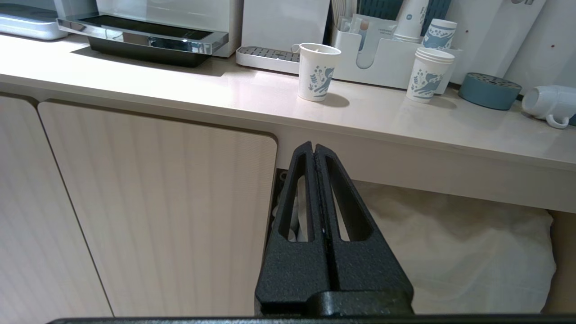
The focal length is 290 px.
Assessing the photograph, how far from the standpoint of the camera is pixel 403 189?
0.81 metres

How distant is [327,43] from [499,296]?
78.4 cm

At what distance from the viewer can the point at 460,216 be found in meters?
0.77

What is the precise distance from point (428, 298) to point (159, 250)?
0.69 m

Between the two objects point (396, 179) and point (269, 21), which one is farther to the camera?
point (269, 21)

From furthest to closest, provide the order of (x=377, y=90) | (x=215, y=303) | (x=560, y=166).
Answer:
(x=215, y=303), (x=377, y=90), (x=560, y=166)

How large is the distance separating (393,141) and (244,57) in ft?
1.22

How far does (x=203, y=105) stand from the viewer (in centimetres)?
46.6

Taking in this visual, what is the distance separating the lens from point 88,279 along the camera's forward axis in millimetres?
744

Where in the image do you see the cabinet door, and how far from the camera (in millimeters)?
(153, 216), 600 millimeters

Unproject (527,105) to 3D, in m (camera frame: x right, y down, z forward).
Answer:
(0.526, -0.128, 0.647)

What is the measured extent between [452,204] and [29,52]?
1022mm

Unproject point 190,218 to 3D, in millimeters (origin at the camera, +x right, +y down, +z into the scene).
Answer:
(-201, 111, 597)

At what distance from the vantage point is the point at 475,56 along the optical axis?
71.3 centimetres

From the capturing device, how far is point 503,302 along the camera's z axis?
767 mm

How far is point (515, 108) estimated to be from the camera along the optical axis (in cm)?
70.1

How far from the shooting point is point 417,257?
76.3cm

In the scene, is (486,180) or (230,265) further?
(230,265)
